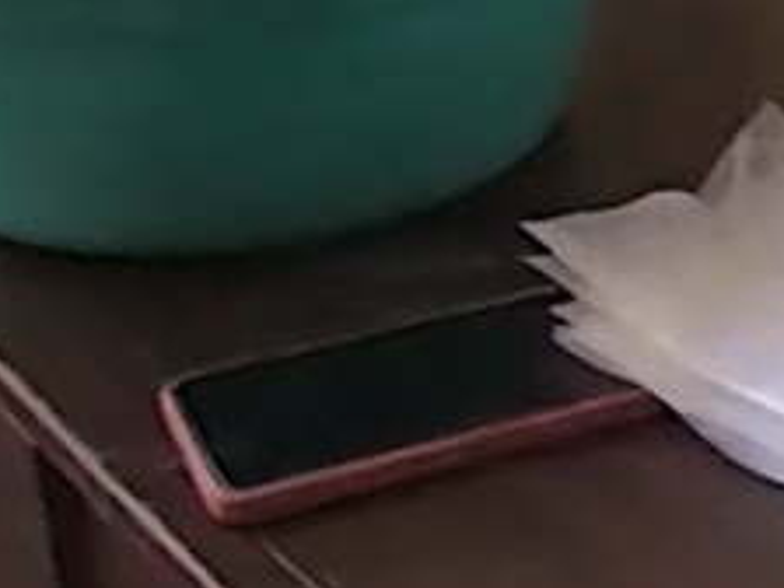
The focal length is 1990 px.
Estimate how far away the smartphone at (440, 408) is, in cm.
63.4
